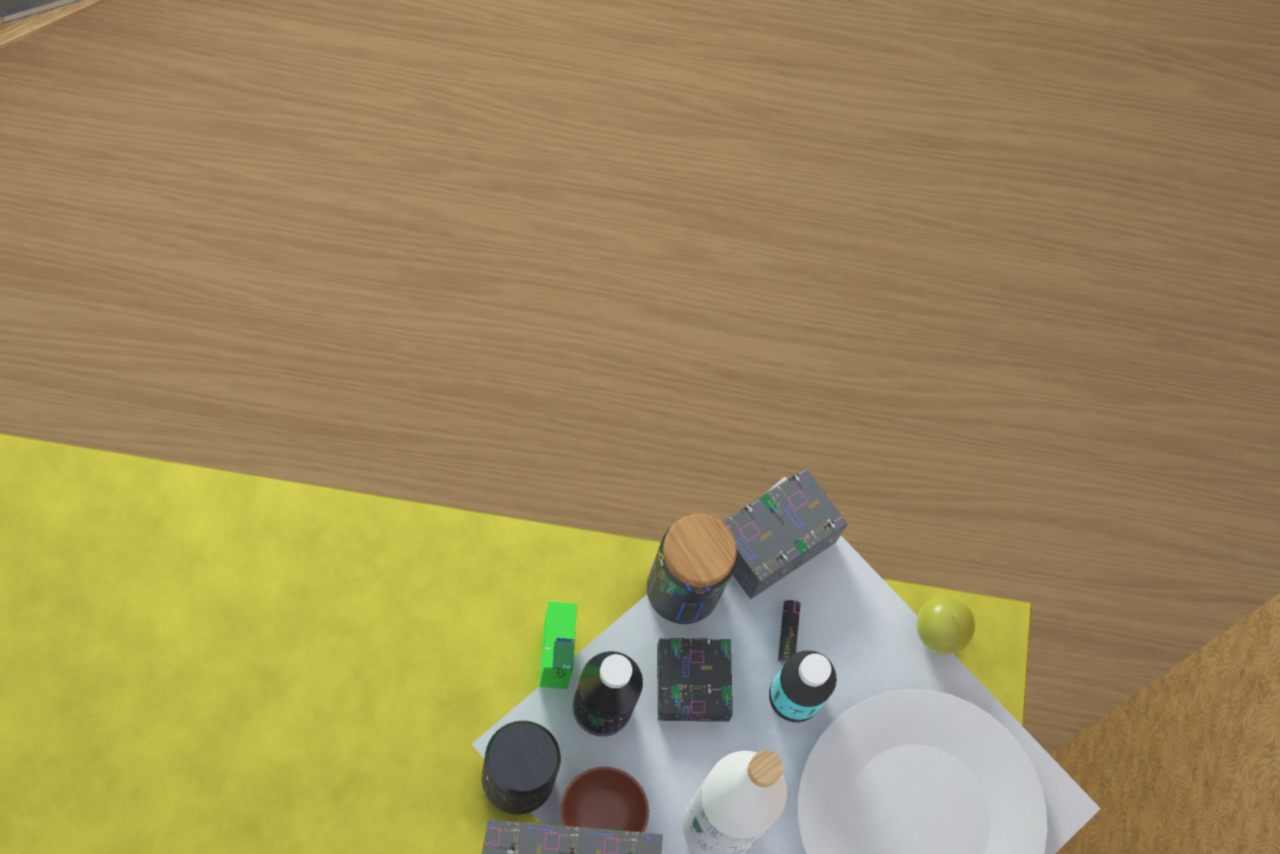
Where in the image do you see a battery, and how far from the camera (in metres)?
(789,630), 2.121 metres

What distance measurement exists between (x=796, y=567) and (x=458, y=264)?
4.185ft

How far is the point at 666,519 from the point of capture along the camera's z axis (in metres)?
3.151

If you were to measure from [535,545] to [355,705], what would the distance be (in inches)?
9.99

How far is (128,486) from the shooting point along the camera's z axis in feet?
6.960

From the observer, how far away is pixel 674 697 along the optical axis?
6.795ft

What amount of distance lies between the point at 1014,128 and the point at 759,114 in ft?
1.458

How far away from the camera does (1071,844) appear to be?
2.653 metres

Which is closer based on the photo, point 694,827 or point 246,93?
point 694,827

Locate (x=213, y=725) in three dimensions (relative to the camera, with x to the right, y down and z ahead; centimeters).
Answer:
(-43.3, 30.3, 204.2)

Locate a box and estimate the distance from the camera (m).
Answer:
(694,679), 2.080 m

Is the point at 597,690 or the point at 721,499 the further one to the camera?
the point at 721,499

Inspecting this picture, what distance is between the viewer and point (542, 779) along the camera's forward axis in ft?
6.384

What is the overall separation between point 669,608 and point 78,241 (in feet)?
5.049

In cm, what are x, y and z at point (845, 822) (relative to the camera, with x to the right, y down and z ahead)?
(21.1, 40.6, 206.7)

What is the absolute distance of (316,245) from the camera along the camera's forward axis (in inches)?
128.17

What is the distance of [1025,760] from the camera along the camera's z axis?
2.095 metres

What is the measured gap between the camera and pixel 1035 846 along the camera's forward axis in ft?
6.777

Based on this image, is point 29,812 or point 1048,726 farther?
point 1048,726
